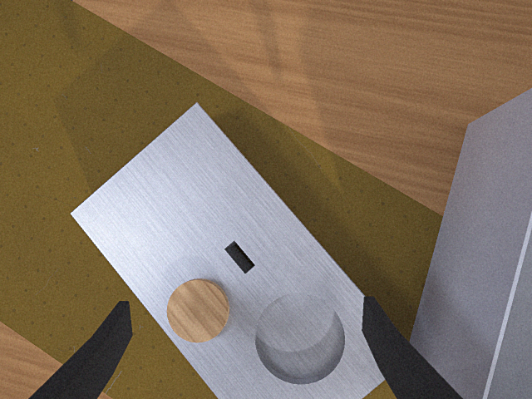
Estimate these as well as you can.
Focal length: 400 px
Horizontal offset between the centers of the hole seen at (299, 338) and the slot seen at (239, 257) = 5.5cm
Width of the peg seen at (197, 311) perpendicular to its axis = 3.4cm
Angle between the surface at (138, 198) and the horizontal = 0°
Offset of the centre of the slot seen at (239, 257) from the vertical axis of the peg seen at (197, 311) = 3.7cm
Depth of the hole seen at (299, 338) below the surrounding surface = 0.8cm
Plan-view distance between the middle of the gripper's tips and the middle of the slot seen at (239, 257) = 2.6cm
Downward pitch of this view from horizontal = 85°
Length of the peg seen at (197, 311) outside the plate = 0.6cm
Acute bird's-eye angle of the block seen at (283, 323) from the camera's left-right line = 49°
